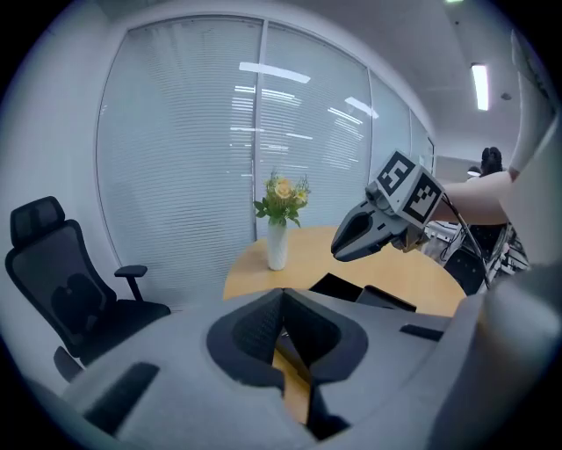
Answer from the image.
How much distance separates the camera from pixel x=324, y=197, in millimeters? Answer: Approx. 1046mm
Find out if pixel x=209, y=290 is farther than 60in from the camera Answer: No
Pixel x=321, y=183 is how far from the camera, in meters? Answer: Approx. 0.992m
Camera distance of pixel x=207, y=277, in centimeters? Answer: Approx. 88.9cm
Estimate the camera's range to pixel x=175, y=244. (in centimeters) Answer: Approx. 73.4cm
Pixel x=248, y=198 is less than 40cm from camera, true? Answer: No
